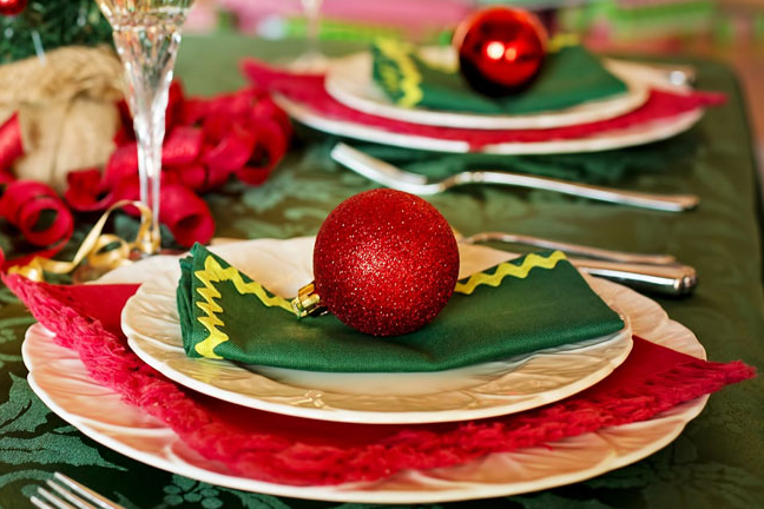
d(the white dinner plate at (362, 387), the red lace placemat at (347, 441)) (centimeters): 3.5
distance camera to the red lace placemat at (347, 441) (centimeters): 67.2
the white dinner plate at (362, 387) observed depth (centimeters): 70.2
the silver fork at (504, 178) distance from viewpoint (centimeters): 101.5
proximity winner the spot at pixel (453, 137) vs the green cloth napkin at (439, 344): green cloth napkin at (439, 344)
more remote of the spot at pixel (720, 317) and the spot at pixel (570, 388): spot at pixel (720, 317)
